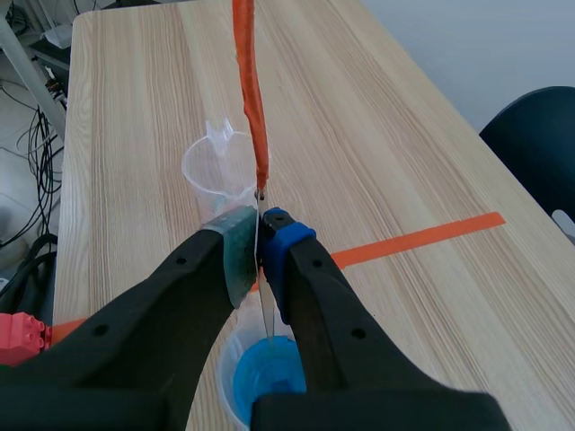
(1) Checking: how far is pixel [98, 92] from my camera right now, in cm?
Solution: 56.3
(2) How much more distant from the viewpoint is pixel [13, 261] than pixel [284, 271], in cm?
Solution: 99.1
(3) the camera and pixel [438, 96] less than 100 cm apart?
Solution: yes
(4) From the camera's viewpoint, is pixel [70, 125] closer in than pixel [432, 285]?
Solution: no
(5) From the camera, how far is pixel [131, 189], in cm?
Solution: 45.6
